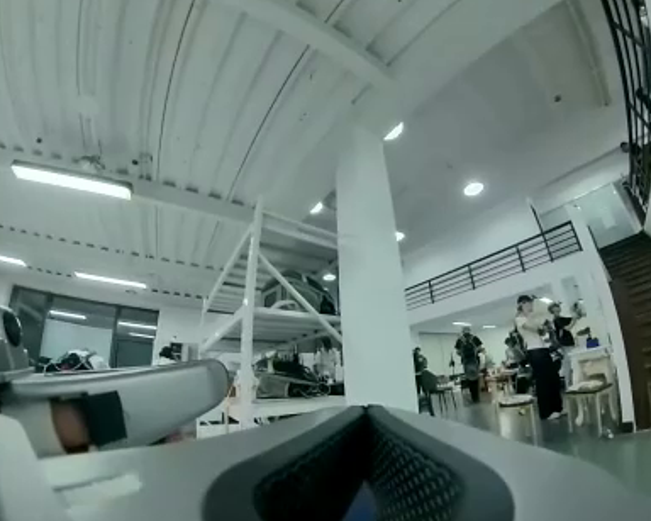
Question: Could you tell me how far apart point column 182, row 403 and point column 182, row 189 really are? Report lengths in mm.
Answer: I'd say 2909 mm.

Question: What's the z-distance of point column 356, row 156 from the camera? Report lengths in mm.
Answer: It's roughly 1516 mm from the lens.

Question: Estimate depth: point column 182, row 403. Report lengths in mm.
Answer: Around 102 mm.

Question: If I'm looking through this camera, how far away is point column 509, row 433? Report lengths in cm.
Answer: It's 191.7 cm away.

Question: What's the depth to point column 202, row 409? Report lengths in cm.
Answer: Looks like 11.0 cm.

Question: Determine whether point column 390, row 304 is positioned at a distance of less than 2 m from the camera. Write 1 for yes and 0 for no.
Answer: 1

